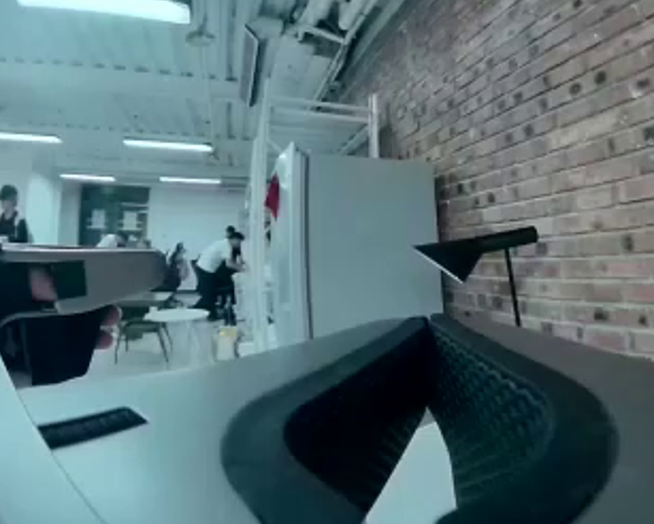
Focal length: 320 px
[request] depth from camera for the surface at column 358, row 267
[reply] Roughly 107.5cm.
[request] Which is at less depth: the lamp seen at column 482, row 246 or the pale grey cabinet seen at column 367, row 224?
[reply] The lamp.
[request] Work out how far the surface at column 463, row 160 is from the camera's viewpoint.
[reply] Roughly 105.5cm.
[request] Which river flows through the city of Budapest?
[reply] The Danube flows through Budapest.
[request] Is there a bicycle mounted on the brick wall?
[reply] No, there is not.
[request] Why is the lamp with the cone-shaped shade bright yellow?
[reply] The lamp with the cone-shaped shade is black rather than yellow.
[request] Of the surface at column 158, row 209 and the surface at column 207, row 111, which has the smaller depth?
[reply] The surface at column 207, row 111.
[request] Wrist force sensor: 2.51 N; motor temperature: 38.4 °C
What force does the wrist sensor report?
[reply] 2.51 N
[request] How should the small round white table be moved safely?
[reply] Clear its top first, then grip it on opposite sides and lift it while keeping it level.
